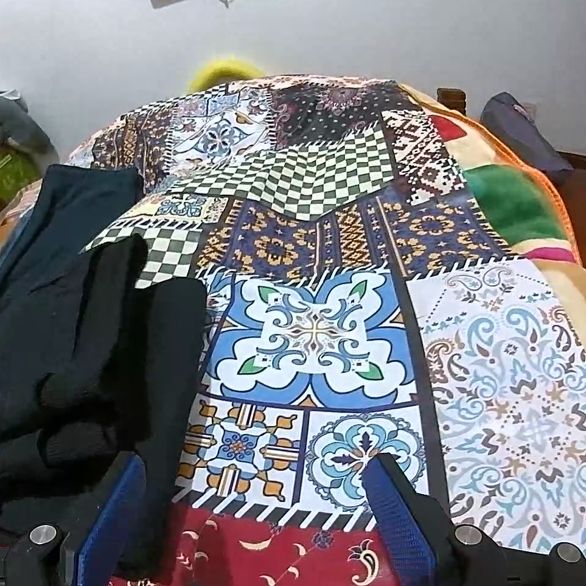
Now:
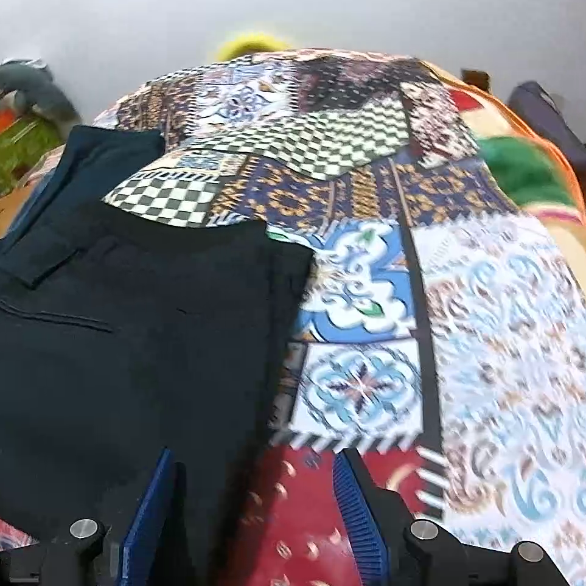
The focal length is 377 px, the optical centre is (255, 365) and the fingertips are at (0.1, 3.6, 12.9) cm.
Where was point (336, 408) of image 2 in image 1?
[342, 484]
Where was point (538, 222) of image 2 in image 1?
[534, 267]
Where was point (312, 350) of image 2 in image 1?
[312, 419]
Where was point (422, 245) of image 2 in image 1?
[418, 299]
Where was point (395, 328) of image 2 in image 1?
[396, 392]
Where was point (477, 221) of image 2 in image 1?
[473, 269]
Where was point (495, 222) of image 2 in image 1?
[490, 270]
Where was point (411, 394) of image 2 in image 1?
[416, 466]
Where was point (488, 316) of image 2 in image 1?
[489, 377]
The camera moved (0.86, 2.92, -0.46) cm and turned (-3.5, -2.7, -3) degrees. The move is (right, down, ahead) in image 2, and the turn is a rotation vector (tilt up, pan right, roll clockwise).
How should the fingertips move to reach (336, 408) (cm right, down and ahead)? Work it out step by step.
Same point in image 1: (342, 484)
Lens distortion: too large to triangulate
Depth ≈ 18.0 cm
Right of the camera = (x - centre x) · depth / focal length = (336 - 255) · 18.0 / 377 = 3.9 cm
Down from the camera = (y - centre y) · depth / focal length = (408 - 365) · 18.0 / 377 = 2.1 cm
From the fingertips = (right, down, depth) - fingertips = (3.9, 2.1, 18.0) - (0.1, 3.6, 12.9) = (3.8, -1.5, 5.1) cm
Between the fingers? no
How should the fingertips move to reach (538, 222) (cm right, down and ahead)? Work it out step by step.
Same point in image 1: (534, 267)
Lens distortion: too large to triangulate
Depth ≈ 18.7 cm
Right of the camera ≈ 19.2 cm
Down from the camera ≈ -9.7 cm
From the fingertips = (right, down, depth) - fingertips = (19.2, -9.7, 18.7) - (0.1, 3.6, 12.9) = (19.1, -13.3, 5.8) cm
Between the fingers? no
